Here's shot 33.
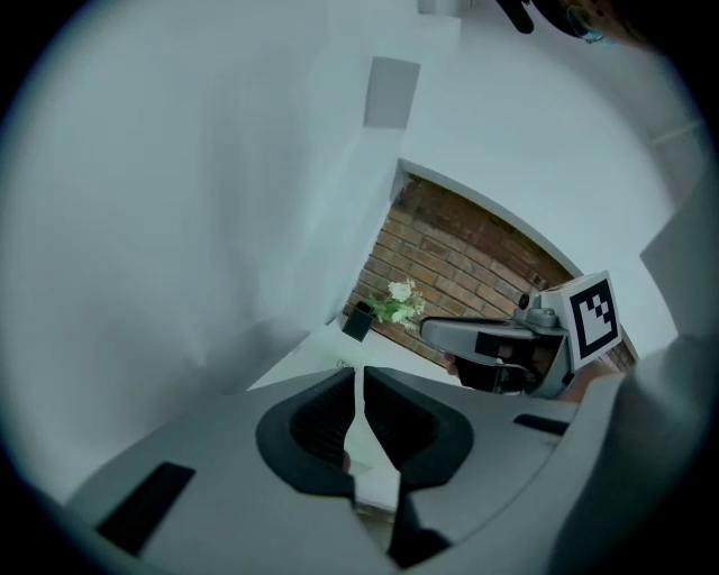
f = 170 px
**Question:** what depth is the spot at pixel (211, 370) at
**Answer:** Roughly 374 mm.

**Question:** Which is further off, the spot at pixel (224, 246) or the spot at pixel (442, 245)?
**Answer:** The spot at pixel (442, 245).

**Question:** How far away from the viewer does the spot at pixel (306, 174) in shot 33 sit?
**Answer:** Roughly 395 mm.

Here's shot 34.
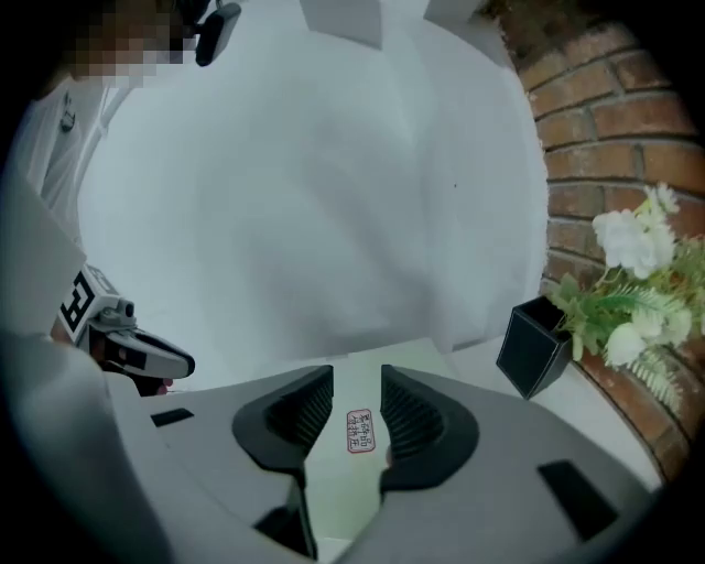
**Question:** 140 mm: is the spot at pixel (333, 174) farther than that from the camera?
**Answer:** Yes.

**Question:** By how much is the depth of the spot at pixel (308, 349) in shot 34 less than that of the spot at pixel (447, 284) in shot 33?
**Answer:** 168 mm.

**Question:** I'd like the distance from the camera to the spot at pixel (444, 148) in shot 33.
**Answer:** Roughly 464 mm.

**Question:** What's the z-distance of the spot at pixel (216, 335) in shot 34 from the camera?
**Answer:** Roughly 492 mm.

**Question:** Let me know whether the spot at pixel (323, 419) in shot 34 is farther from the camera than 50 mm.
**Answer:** Yes.

